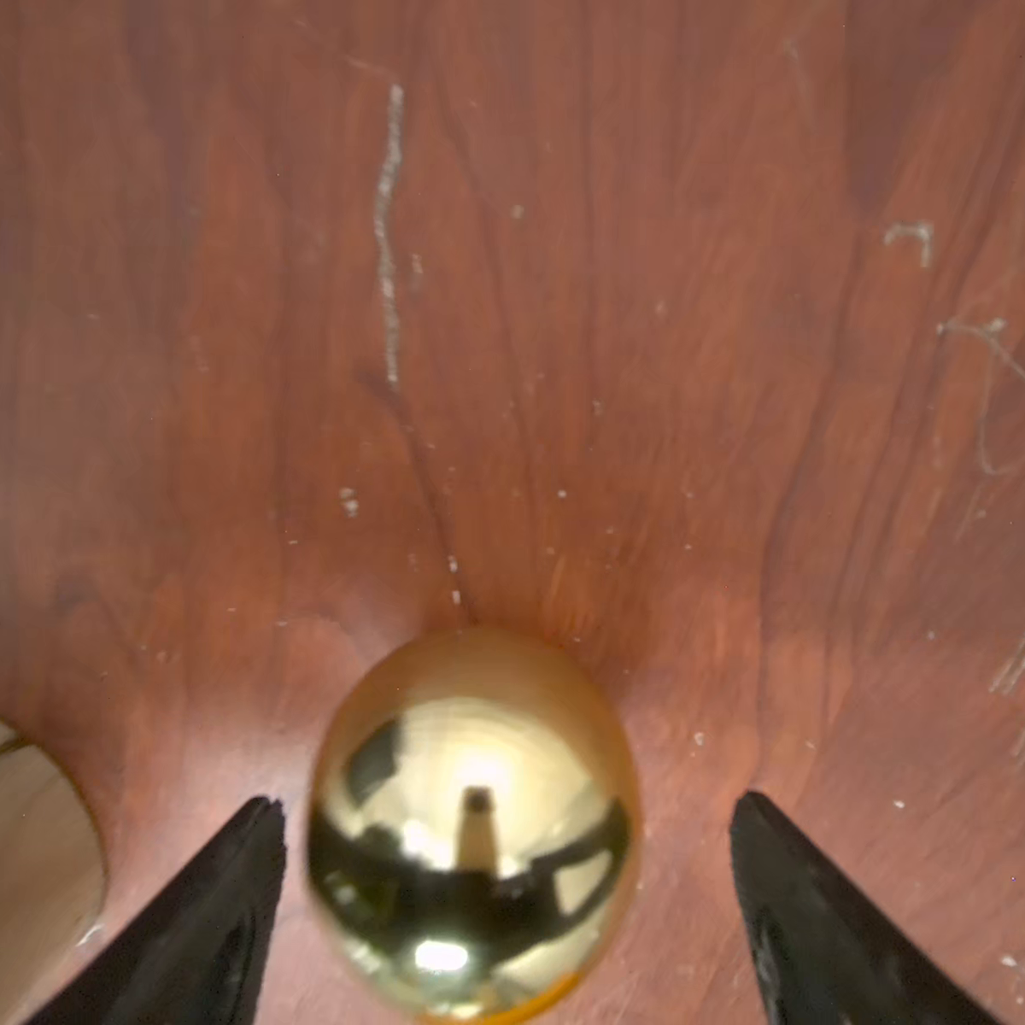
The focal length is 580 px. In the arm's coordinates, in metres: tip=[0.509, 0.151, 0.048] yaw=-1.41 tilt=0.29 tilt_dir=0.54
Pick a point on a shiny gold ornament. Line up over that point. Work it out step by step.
Shiny gold ornament: pixel (471, 787)
Going straight down, the gripper lands at: (514, 831)
Offset right in the image ≈ -0.006 m
Offset up in the image ≈ 0.013 m
Image right, in the arm's axes = (cos(yaw), sin(yaw)) = (cos(-1.41), sin(-1.41)) = (0.160, -0.987)
Image up, in the arm's axes = (-sin(yaw), cos(yaw)) = (0.987, 0.160)
Move = offset right * image right + offset up * image up = -0.006 * (0.160, -0.987) + 0.013 * (0.987, 0.160) = (0.012, 0.008) m
Goal = tip + move = (0.509, 0.151) + (0.012, 0.008) = (0.521, 0.159) m
Length of the move = sqrt(0.012^2 + 0.008^2) = 0.014 m
Lined up to begin with (within 0.02 m)? 0.014 < 0.02, so yes
